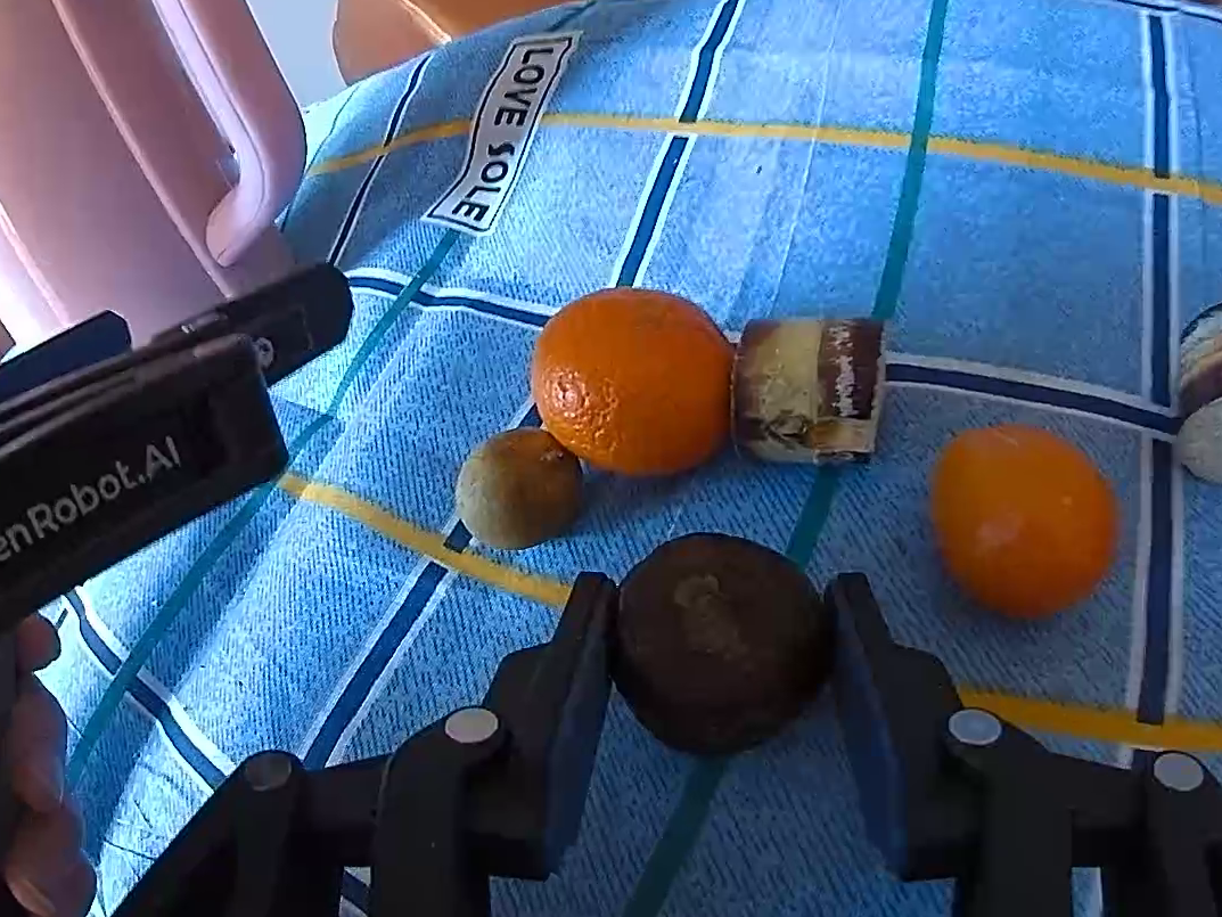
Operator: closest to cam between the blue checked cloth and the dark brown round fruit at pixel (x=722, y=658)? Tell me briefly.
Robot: Going with the dark brown round fruit.
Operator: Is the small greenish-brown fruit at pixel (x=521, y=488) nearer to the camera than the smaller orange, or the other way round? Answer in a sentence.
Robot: The smaller orange is in front.
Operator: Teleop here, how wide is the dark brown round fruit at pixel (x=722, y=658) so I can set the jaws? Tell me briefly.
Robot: 3.6 centimetres, roughly.
